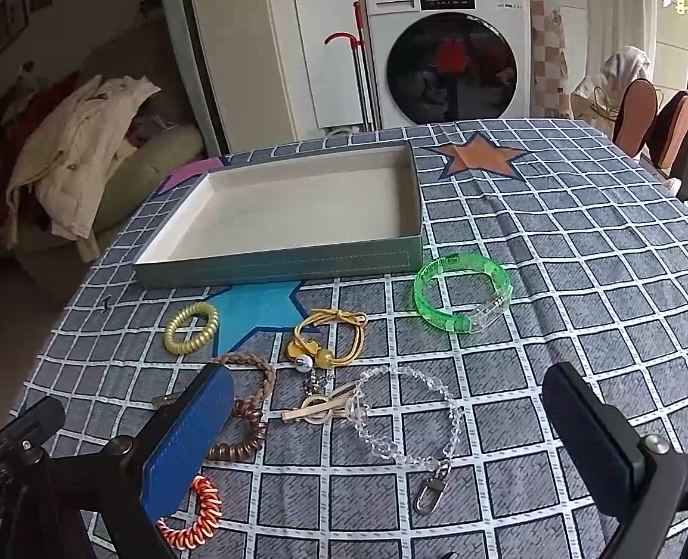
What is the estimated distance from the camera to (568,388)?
81 millimetres

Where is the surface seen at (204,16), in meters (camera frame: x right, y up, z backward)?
(-0.472, 0.816, -0.882)

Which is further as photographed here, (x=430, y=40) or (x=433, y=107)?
(x=433, y=107)

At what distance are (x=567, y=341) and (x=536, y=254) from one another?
9.4 centimetres

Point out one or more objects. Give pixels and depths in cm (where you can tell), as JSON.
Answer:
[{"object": "table", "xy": [604, 272], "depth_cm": 25.2}, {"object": "yellow cord tie", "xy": [331, 335]}, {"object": "green bracelet", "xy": [462, 293]}, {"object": "clear bead chain", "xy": [409, 416]}, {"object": "yellow coil hair tie", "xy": [191, 327]}, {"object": "shallow grey-green box", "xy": [276, 266], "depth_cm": 31.0}]

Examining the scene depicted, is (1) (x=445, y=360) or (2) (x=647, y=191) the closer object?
(1) (x=445, y=360)

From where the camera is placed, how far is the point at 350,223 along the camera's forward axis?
0.368 metres

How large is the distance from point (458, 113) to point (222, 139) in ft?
2.902

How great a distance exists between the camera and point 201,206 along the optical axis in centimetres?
46.8

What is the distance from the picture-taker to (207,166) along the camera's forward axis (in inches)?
23.45

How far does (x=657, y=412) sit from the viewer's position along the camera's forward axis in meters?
0.156

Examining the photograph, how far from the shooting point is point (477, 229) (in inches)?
12.85

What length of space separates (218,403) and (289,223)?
306mm

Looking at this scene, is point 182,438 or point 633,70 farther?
point 633,70

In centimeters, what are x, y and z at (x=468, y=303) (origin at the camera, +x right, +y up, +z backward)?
(9.3, -1.8, -26.4)

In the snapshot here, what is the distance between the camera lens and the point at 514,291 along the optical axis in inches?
10.35

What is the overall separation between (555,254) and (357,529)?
0.865ft

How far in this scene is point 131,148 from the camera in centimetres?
104.7
